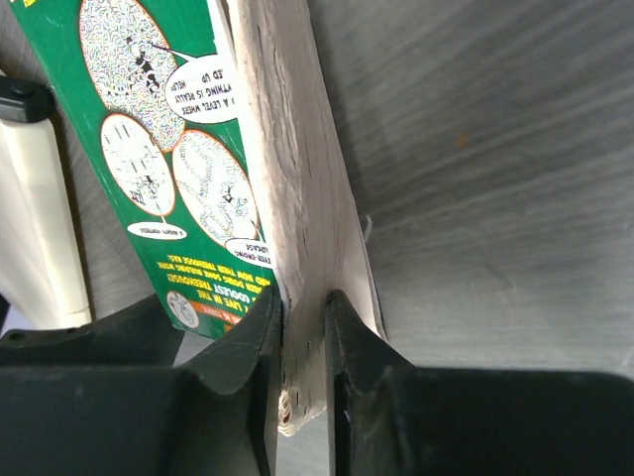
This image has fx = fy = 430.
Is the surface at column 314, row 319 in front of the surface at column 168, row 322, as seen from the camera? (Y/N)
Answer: Y.
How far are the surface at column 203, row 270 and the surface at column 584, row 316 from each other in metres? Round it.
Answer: 0.13 m.
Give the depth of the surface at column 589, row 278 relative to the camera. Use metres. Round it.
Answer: 0.11 m.
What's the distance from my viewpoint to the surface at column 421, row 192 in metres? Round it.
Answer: 0.13 m.
